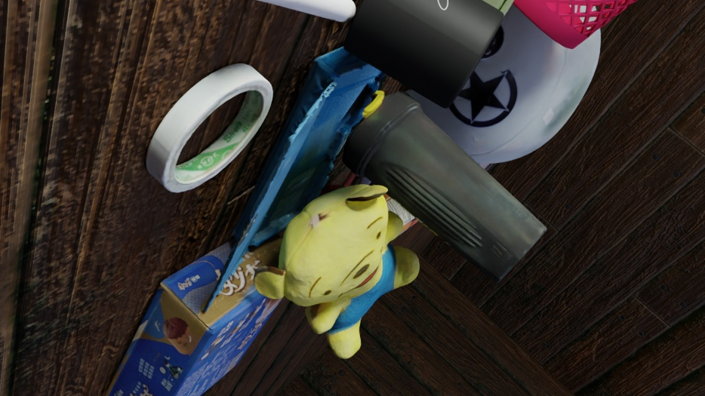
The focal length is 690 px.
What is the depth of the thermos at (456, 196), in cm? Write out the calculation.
Edges: (364, 119), (516, 264)
Real size across the line of sight ~ 20.4 cm
Size in the image = sqrt((516 - 364)**2 + (264 - 119)**2) = 210 px
Distance = focal length * real size / size in the image = 690 * 20.4 / 210 = 67.0 cm
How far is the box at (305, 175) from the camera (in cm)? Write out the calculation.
Edges: (347, 50), (207, 304)
Real size across the line of sight ~ 24.6 cm
Size in the image = sqrt((347 - 207)**2 + (304 - 50)**2) = 290 px
Distance = focal length * real size / size in the image = 690 * 24.6 / 290 = 58.5 cm
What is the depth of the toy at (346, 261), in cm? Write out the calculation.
Edges: (386, 188), (294, 303)
Real size across the line of sight ~ 14.5 cm
Size in the image = sqrt((386 - 294)**2 + (303 - 188)**2) = 147 px
Distance = focal length * real size / size in the image = 690 * 14.5 / 147 = 68.1 cm
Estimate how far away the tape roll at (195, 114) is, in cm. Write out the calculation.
Edges: (156, 179), (261, 74)
Real size across the line of sight ~ 9.5 cm
Size in the image = sqrt((261 - 156)**2 + (179 - 74)**2) = 148 px
Distance = focal length * real size / size in the image = 690 * 9.5 / 148 = 44.3 cm
